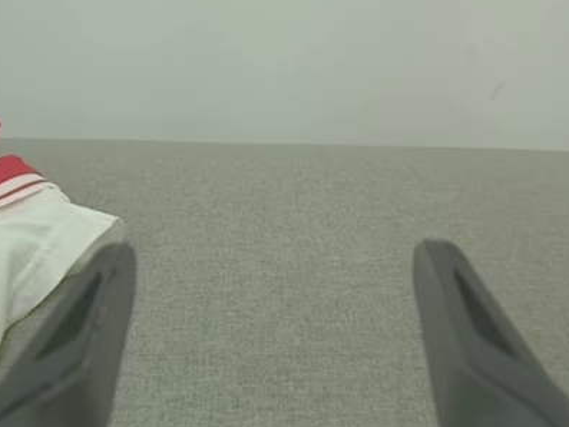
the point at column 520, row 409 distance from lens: 7.6 centimetres.
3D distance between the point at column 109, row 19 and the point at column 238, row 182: 28.2 centimetres.
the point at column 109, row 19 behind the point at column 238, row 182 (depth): 19.7 centimetres.
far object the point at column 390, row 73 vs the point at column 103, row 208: The point at column 390, row 73.
